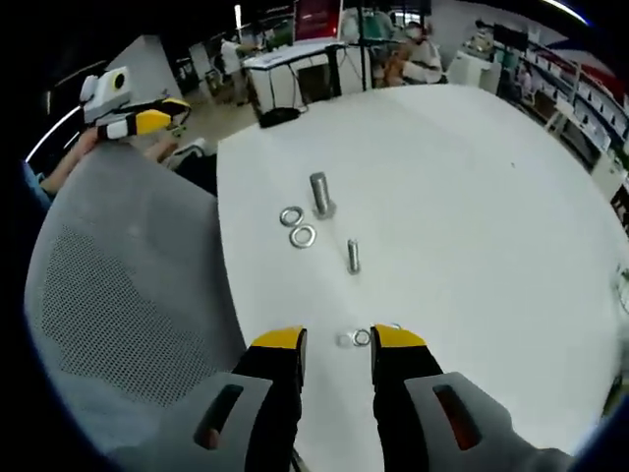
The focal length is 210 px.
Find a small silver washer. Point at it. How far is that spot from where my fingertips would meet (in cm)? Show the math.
Where the fingertips would meet: at (345, 321), depth: about 12.8 cm
Small silver washer: at (309, 228), depth: about 28.1 cm
Forward = object depth - fingertip depth = 28.1 - 12.8 = 15.3 cm
Right of the fingertips: about -3.7 cm
Down from the fingertips: about -6.6 cm
Total distance = sqrt(forward^2 + right^2 + down^2) = sqrt(15.3^2 + (-3.7)^2 + (-6.6)^2) = 17.1 cm
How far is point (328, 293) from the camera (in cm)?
23.1
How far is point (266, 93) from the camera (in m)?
1.81
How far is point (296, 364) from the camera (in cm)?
7.4
